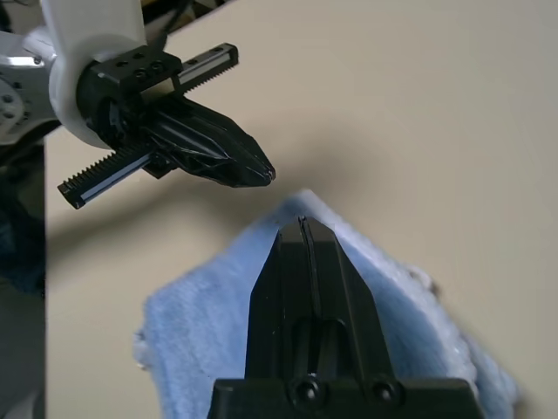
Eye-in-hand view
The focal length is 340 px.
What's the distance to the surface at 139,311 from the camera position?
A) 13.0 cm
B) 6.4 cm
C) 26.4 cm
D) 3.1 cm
C) 26.4 cm
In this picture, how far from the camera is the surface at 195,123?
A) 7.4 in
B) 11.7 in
A) 7.4 in
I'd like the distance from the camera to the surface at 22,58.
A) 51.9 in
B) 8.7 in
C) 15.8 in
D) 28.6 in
B) 8.7 in
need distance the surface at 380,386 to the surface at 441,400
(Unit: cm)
1.1 cm
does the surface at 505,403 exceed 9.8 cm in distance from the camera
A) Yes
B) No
A) Yes
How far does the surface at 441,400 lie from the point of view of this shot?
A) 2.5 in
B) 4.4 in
A) 2.5 in
